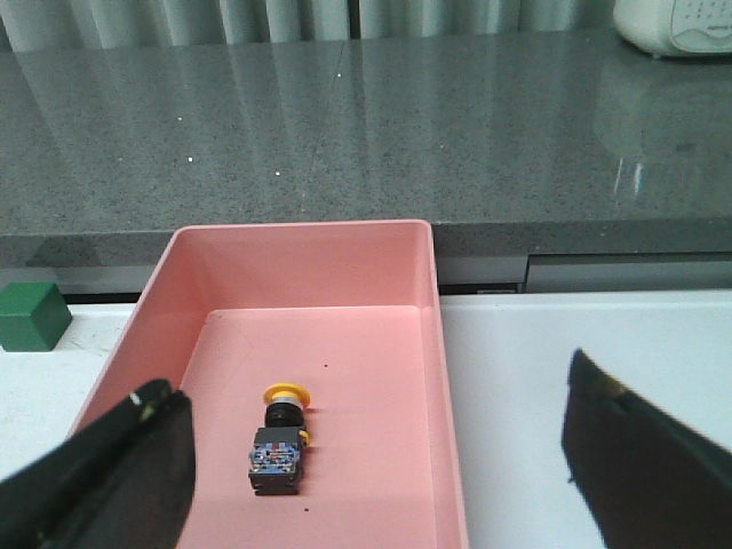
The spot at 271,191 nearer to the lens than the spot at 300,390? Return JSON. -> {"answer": false}
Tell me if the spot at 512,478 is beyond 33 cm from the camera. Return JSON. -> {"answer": true}
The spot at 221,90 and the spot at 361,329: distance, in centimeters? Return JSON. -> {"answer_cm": 48.6}
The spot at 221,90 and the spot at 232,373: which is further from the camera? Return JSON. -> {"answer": "spot at 221,90"}
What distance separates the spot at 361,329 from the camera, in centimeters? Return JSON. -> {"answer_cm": 54.9}
